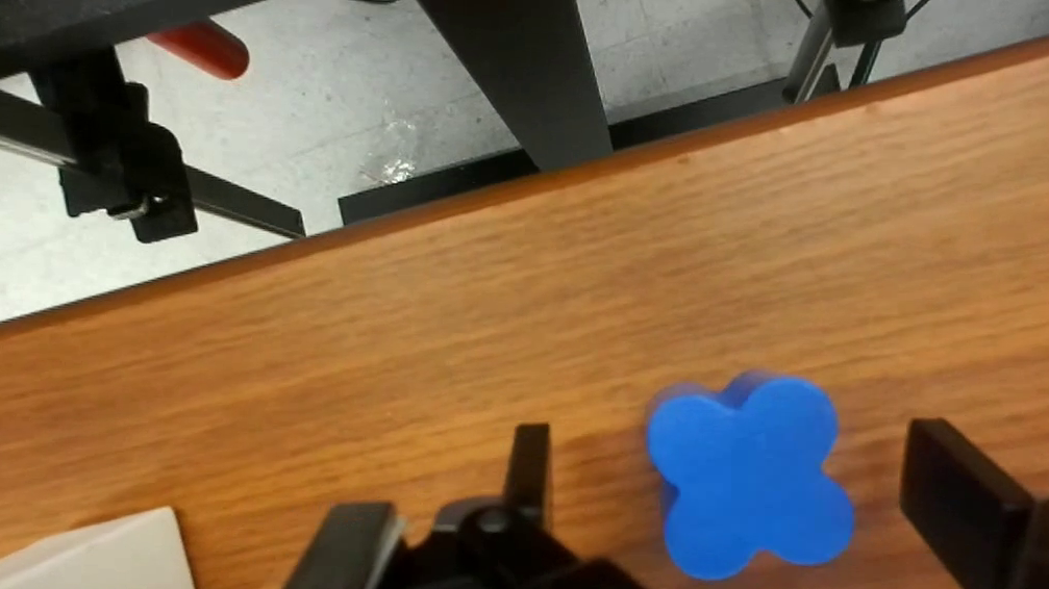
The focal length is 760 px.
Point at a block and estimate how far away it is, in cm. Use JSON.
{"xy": [751, 478], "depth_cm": 14.7}
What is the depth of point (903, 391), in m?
0.18
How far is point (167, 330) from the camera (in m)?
0.19
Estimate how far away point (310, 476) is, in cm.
19.2
